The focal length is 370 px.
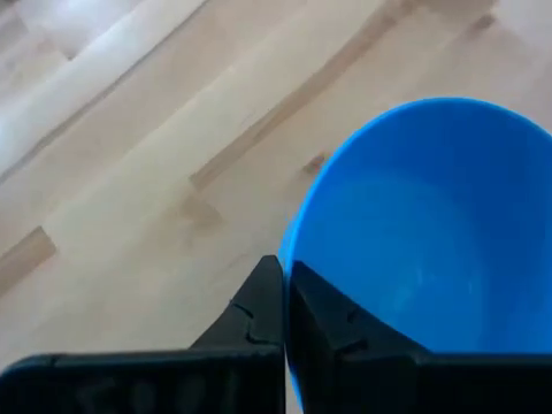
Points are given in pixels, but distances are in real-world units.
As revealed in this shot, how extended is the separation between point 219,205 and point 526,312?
165 mm

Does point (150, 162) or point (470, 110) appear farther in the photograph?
point (150, 162)

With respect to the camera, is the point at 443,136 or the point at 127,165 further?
the point at 127,165

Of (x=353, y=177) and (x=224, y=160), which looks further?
(x=224, y=160)

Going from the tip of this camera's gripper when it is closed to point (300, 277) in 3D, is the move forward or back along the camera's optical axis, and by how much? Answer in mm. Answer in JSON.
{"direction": "back", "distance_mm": 18}

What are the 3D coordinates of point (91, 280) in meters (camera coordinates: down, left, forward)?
(0.047, 0.119, 0.231)

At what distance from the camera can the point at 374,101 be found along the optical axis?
0.244 metres

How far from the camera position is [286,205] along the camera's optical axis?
23.4cm

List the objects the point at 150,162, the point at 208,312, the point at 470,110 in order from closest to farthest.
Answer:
1. the point at 470,110
2. the point at 208,312
3. the point at 150,162

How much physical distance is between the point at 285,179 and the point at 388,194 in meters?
0.105

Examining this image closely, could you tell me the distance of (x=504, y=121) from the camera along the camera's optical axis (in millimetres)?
124

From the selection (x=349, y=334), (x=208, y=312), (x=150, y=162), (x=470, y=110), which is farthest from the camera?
(x=150, y=162)

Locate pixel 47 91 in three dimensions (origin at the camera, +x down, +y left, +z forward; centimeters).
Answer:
(-8.4, 16.6, 25.9)

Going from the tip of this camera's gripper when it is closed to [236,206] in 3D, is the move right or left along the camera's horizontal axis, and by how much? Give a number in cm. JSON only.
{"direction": "left", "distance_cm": 2.9}

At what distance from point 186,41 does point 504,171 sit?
0.218m

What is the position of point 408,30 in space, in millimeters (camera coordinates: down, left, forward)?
(-118, -88, 253)

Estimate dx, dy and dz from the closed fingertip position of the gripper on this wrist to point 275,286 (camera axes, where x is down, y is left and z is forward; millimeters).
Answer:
(-2, 4, -25)

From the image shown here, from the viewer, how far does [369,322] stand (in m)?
0.069

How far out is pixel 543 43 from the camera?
24.6 cm

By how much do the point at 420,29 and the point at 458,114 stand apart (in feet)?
0.527

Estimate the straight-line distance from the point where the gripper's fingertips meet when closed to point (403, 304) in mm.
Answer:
55

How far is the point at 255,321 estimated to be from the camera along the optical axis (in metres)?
0.068

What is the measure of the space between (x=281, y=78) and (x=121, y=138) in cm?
11.6

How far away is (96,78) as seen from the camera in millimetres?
259

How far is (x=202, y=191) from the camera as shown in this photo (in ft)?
0.782

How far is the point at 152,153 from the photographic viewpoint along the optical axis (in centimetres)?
24.6

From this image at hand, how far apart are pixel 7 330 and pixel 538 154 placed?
0.295m
